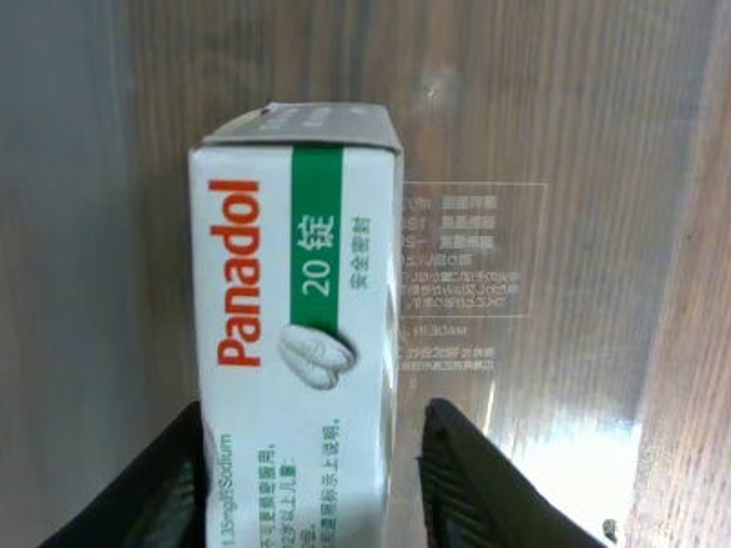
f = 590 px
Question: Give the fingertip-relative position of the white Panadol box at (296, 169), gripper frame.
Answer: Left by 0.2 cm; up by 4.8 cm; back by 0.7 cm

